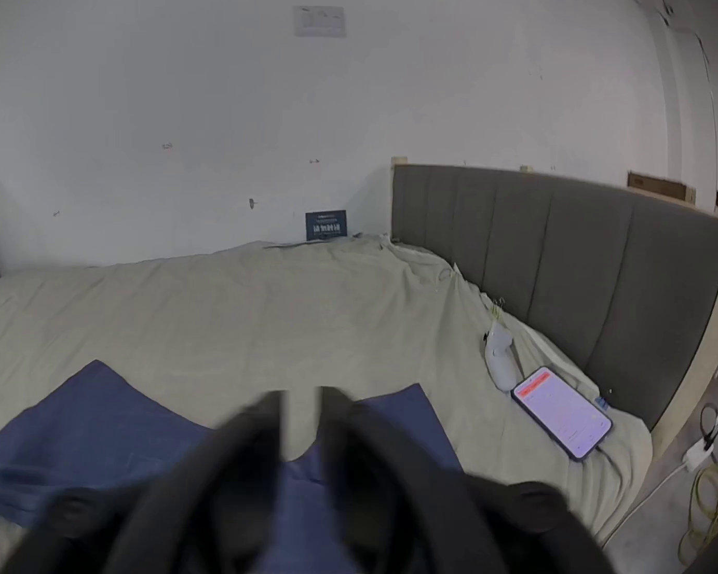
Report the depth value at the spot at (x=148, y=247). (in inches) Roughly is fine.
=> Estimated at 41 in.
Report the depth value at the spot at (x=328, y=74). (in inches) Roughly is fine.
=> Estimated at 39 in.
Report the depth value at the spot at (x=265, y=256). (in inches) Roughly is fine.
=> Estimated at 39 in.
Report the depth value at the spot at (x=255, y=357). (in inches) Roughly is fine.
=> Estimated at 19 in.
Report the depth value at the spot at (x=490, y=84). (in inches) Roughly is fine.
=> Estimated at 47 in.
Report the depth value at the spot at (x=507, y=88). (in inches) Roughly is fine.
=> Estimated at 48 in.
